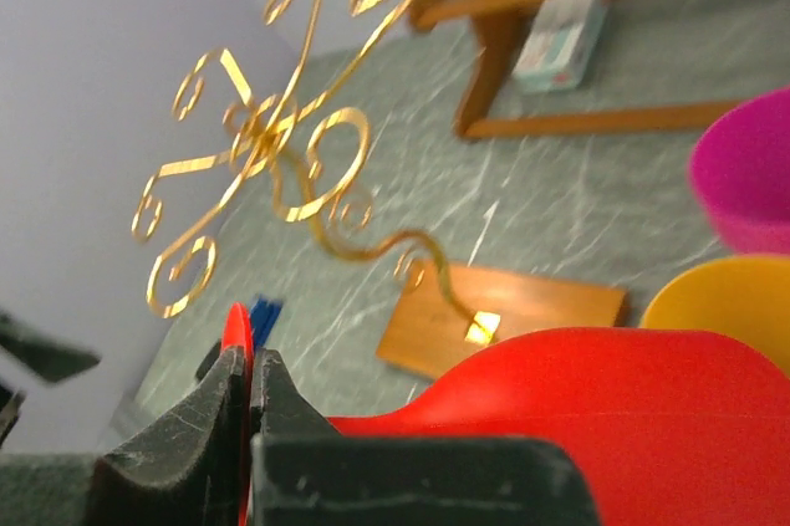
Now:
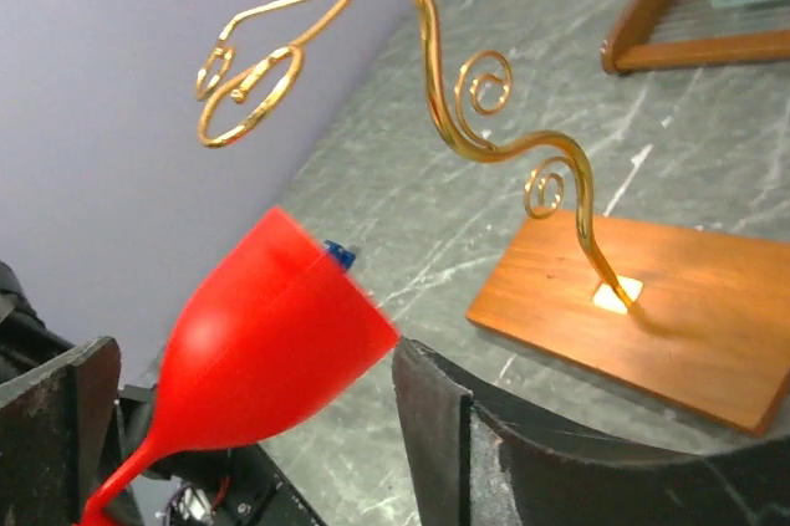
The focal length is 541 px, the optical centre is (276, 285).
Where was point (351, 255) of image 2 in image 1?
[278, 305]
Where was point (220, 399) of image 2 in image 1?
moved
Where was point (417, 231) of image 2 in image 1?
[330, 280]
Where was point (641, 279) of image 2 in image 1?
[498, 313]
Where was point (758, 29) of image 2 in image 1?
[557, 109]
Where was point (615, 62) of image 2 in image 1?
[463, 134]
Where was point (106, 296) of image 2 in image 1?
hidden
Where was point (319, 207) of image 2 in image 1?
[245, 260]
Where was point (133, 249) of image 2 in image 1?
[80, 319]
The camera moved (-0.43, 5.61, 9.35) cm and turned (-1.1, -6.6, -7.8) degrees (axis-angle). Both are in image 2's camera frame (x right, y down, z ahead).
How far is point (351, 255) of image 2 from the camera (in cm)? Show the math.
Match in image 1: (278, 305)
Lens distortion: small
Without the rotation = (278, 305) rotated by (1.1, 6.6, 7.8) degrees = (338, 299)
Parallax in y = 299 - 255 = 44 px
Pixels from centre = 299 - 285 = 14 px
Depth = (focal length * move down - pixels from centre * move ahead) / parallax = (541 * 5.61 - 14 * 9.35) / 44 = (3035.01 - 130.9) / 44 = 2904.11 / 44 = 66.0 cm
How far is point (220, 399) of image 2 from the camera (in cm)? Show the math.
Match in image 1: it moved, so can't triangulate
Depth by eye ≈ 21.4 cm
